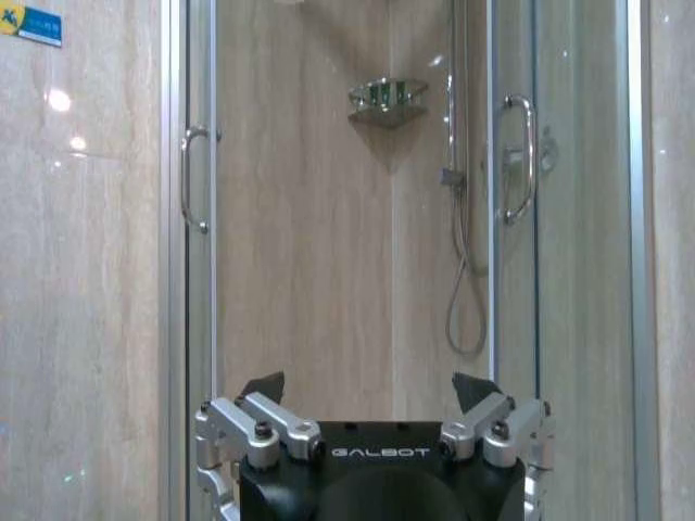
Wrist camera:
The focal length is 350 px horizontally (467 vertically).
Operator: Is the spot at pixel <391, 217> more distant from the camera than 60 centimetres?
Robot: Yes.
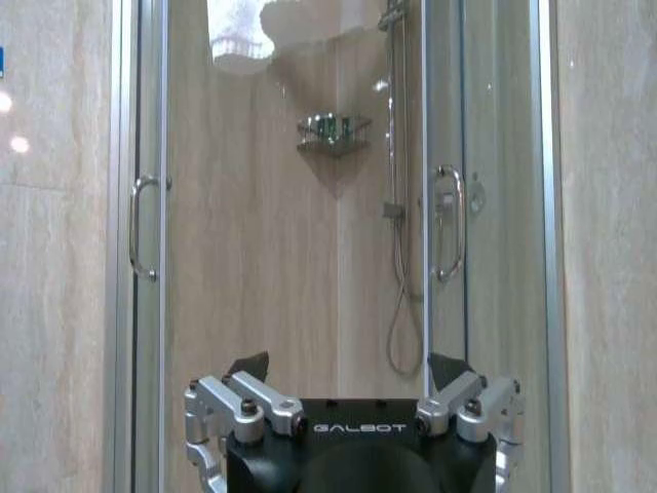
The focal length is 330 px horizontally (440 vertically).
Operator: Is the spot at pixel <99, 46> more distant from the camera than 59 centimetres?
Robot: Yes.
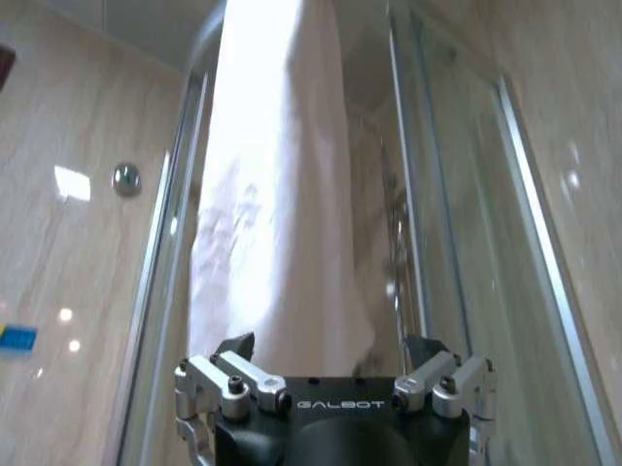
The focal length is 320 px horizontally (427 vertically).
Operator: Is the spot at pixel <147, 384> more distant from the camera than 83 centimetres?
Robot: No.
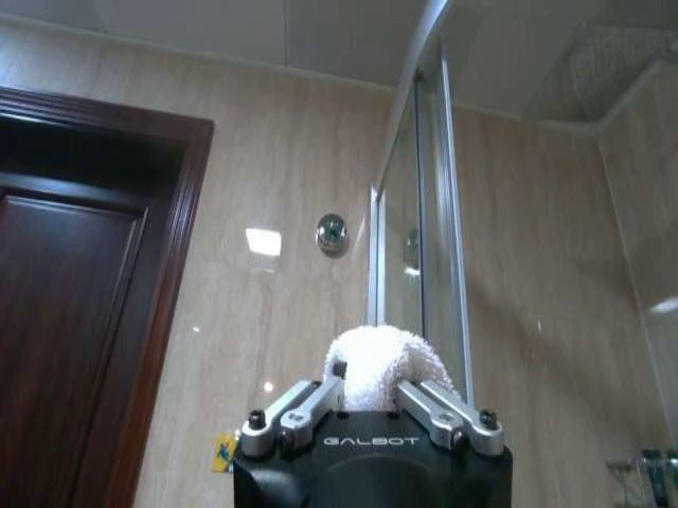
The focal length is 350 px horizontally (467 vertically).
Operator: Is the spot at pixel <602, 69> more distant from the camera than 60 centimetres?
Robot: Yes.
